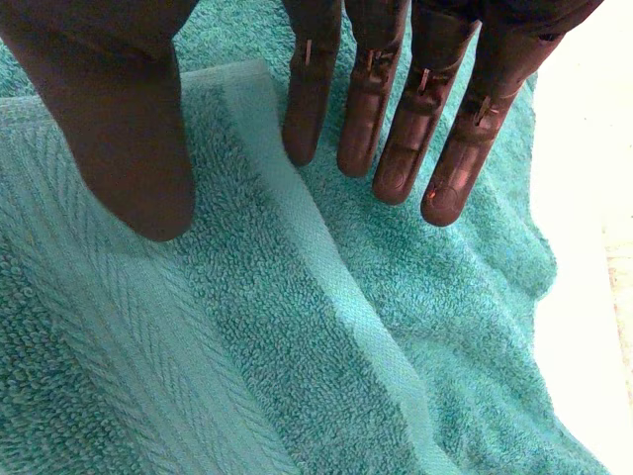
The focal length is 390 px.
Given the spot at pixel [538, 170] and the spot at pixel [612, 132], return the one closer to the camera. The spot at pixel [538, 170]
From the camera's point of view, is the spot at pixel [577, 369] more than 30 inches away? (Y/N) N
Range to the spot at pixel [578, 191]? No need to be exact. Say it as you would aloud. Twenty-one inches
In this picture, how far from the camera is the spot at pixel [626, 302]? No need to be exact. Say it as you would aloud. Twenty inches
Work out how far the spot at pixel [597, 444] is from the spot at pixel [580, 191]. No need to be exact. Say it as you would aloud. Twelve inches
What is the direct line distance between the spot at pixel [577, 369] and the spot at pixel [626, 302]? No need to be exact. Say it as you would aloud. Seven inches
What depth does the camera see the spot at pixel [580, 191] at? No need to be exact. Say it as you would aloud. Twenty-one inches
please estimate depth for the spot at pixel [597, 444]
No need to be exact. Say it as you would aloud. Sixteen inches
